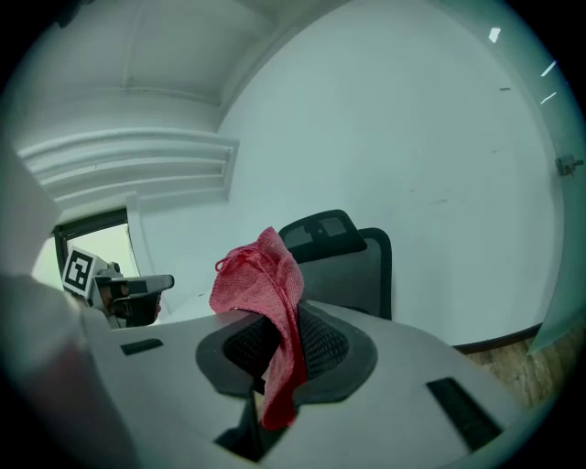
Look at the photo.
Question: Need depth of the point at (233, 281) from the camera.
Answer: 10.9 centimetres.

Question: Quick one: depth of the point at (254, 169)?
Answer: 111.1 centimetres.

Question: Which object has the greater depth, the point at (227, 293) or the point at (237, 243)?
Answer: The point at (237, 243).

